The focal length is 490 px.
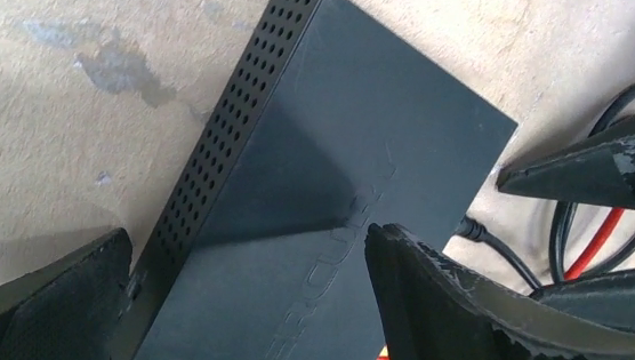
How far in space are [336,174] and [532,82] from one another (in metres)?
0.119

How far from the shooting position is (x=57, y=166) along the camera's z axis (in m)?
0.127

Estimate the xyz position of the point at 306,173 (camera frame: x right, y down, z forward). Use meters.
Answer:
(-0.003, -0.002, 0.142)

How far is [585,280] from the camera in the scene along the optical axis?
0.618 feet

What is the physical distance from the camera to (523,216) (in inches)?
10.19

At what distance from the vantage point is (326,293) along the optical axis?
0.168 m

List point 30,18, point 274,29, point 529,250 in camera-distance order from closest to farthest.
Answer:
point 30,18
point 274,29
point 529,250

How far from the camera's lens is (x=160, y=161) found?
142 mm

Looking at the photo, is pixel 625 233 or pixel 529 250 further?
pixel 625 233

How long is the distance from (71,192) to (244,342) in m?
0.070

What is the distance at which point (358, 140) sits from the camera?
5.79 inches

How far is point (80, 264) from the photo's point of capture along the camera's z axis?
0.337ft

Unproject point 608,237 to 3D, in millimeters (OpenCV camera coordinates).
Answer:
(164, 32, 291)

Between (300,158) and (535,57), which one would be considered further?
(535,57)

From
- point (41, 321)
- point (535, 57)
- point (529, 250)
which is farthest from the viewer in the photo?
point (529, 250)

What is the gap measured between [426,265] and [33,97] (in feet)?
0.338

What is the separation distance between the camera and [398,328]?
0.124 meters

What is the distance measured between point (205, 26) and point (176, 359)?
0.318 feet

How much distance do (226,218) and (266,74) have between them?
41 mm

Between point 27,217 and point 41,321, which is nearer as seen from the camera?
point 41,321

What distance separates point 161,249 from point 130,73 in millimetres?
52

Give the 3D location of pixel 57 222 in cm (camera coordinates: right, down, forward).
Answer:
(-7.3, 1.2, 13.4)

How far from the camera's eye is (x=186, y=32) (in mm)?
130
